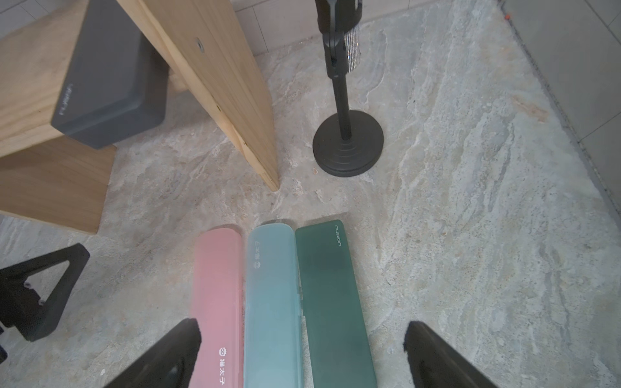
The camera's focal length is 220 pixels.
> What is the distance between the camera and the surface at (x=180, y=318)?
Approx. 33.9 centimeters
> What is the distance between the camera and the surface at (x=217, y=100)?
Approx. 20.5 centimeters
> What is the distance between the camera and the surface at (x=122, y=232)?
Approx. 42.3 centimeters
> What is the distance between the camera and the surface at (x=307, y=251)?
Approx. 30.2 centimeters
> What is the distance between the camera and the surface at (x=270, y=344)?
Approx. 28.6 centimeters
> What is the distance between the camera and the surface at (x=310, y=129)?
Approx. 39.4 centimeters
